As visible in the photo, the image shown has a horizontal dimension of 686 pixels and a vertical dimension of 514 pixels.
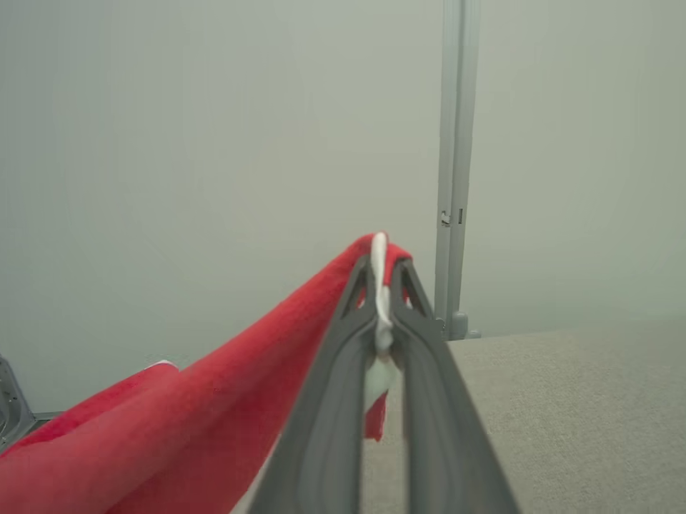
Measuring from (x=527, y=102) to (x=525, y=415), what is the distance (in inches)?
23.85

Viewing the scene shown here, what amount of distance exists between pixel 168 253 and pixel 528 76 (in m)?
0.807

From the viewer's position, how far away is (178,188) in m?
0.691

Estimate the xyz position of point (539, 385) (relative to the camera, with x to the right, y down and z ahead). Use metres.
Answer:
(0.240, 0.157, 0.410)

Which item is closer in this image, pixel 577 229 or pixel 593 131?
pixel 593 131

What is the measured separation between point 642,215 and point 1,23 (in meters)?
1.333

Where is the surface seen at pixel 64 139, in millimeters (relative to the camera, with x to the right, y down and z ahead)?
(-500, -212, 650)

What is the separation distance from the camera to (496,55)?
0.642 metres

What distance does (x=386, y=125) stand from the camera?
26.39 inches

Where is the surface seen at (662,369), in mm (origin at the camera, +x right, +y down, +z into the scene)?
(417, 148, 417)

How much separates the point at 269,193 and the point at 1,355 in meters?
0.688

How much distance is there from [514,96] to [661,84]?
33.8 cm

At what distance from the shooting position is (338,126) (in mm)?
667

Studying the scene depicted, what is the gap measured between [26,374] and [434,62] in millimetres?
1092

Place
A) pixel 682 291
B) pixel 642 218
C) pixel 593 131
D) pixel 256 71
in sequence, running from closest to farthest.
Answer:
1. pixel 256 71
2. pixel 593 131
3. pixel 642 218
4. pixel 682 291

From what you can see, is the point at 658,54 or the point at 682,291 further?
the point at 682,291

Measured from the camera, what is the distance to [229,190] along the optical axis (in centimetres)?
69.7

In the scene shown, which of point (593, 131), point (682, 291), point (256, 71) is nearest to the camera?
point (256, 71)

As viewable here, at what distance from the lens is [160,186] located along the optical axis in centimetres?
68.8

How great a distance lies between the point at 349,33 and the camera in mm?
614

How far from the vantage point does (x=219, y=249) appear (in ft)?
2.417

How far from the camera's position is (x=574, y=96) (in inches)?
26.37

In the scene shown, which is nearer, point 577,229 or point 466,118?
point 466,118
